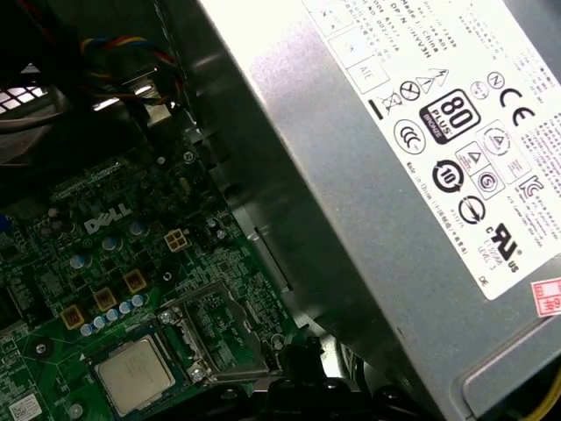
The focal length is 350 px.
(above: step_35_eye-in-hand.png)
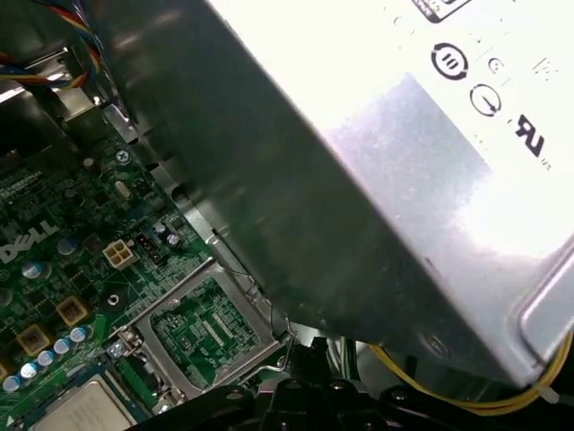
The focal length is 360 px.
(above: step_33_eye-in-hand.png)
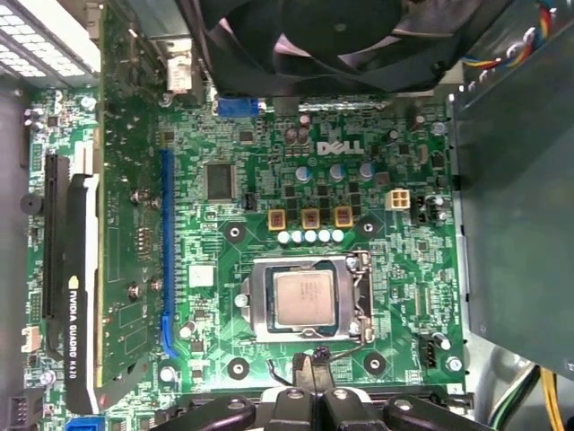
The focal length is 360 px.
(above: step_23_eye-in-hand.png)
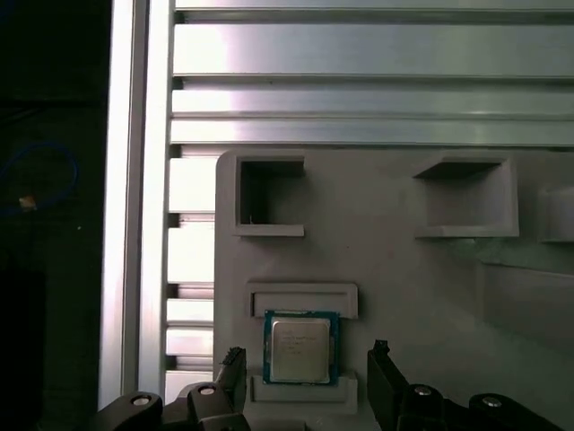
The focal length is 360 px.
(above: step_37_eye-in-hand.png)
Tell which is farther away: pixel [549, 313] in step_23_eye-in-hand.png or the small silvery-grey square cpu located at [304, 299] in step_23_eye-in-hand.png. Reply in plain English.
The small silvery-grey square cpu located at [304, 299] in step_23_eye-in-hand.png, by depth.
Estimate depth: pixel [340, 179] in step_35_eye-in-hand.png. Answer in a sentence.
Its depth is about 68 mm.
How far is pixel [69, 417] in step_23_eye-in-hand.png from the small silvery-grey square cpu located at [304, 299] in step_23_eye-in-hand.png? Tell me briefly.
Roughly 143 mm.
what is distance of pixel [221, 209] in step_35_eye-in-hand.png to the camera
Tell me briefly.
Looks like 206 mm.
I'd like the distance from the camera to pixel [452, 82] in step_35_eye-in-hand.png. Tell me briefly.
74 mm or so.
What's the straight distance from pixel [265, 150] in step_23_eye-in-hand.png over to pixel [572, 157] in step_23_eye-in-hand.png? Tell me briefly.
Approximately 140 mm.
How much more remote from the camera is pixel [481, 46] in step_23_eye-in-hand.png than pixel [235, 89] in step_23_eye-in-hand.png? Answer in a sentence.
I'd say 29 mm.
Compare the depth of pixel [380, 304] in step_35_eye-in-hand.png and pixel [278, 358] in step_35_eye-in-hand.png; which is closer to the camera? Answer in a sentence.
The nearer one is pixel [380, 304] in step_35_eye-in-hand.png.
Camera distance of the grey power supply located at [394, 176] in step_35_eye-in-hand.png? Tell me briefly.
69 mm or so.
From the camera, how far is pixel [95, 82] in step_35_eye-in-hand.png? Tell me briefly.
Close to 151 mm.
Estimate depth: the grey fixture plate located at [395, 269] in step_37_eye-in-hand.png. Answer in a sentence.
It's about 193 mm away.
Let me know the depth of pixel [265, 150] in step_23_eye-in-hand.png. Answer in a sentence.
The depth is 205 mm.
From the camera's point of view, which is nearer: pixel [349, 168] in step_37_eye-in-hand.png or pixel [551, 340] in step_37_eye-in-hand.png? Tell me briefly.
Should be pixel [551, 340] in step_37_eye-in-hand.png.
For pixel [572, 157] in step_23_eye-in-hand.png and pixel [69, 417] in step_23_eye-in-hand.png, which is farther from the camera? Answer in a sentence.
The more distant is pixel [69, 417] in step_23_eye-in-hand.png.
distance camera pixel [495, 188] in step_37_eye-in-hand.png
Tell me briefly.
About 162 mm.
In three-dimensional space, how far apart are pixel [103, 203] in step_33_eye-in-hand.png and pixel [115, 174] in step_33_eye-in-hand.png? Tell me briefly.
roughly 16 mm
